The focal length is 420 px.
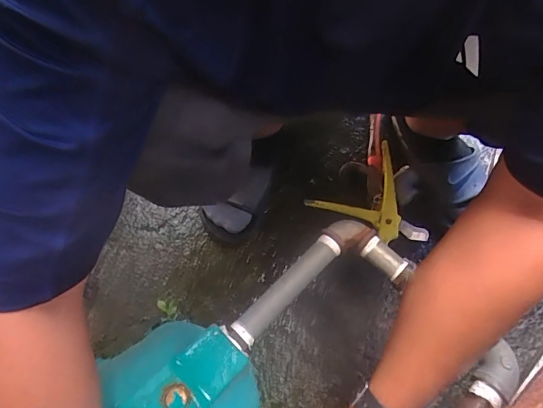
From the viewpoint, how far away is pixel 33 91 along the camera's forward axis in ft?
0.72

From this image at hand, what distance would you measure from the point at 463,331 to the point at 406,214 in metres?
0.36

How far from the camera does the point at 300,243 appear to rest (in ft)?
2.20

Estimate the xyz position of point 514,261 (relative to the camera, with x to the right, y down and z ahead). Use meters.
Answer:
(0.191, 0.045, 0.329)

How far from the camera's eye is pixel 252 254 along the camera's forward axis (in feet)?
2.17

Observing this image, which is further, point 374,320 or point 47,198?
point 374,320

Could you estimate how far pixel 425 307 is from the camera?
35.6 centimetres

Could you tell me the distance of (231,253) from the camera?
660 millimetres

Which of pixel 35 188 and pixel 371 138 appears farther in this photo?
pixel 371 138

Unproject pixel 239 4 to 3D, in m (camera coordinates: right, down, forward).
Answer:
(-0.019, -0.118, 0.246)

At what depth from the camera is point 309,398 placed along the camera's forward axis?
58.2cm

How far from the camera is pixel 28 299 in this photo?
0.25m

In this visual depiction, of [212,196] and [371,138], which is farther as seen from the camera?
[371,138]

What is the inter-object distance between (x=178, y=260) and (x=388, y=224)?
0.34m

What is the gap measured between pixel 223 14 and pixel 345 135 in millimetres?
539

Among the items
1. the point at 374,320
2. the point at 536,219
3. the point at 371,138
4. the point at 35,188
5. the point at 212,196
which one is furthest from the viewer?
the point at 371,138

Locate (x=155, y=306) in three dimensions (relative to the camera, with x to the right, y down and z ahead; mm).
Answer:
(-173, 153, 623)

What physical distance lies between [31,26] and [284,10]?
143 millimetres

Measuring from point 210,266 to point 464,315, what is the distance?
0.40 meters

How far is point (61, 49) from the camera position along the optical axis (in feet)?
0.70

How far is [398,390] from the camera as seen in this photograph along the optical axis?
360mm

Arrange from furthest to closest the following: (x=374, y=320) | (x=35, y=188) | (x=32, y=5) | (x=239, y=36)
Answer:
(x=374, y=320), (x=239, y=36), (x=35, y=188), (x=32, y=5)

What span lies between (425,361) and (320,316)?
0.28m
